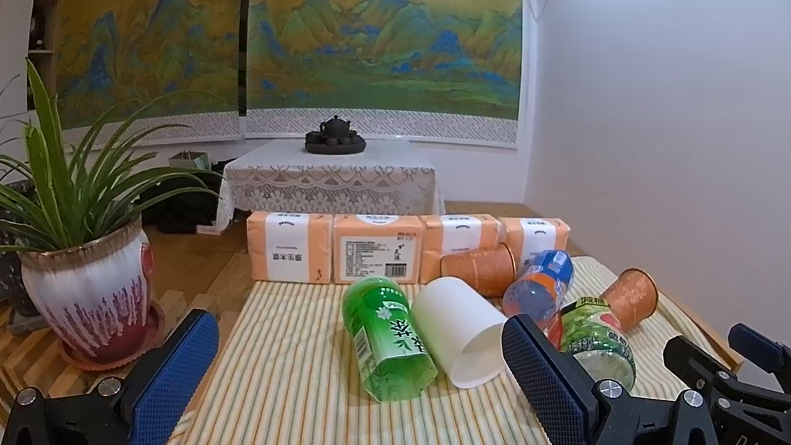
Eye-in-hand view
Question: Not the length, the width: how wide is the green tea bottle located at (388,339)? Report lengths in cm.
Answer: 5.4 cm or so.

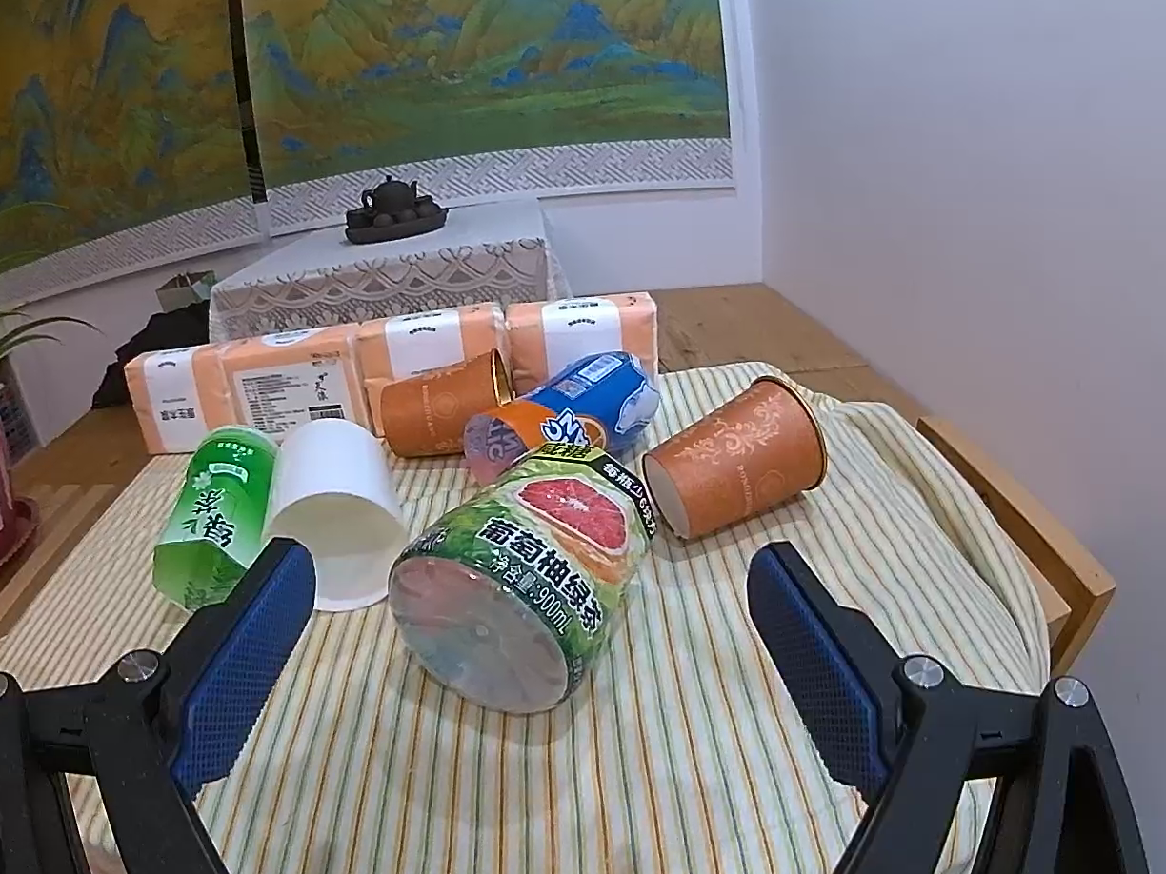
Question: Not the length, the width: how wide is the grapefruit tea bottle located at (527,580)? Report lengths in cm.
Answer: 7.3 cm or so.

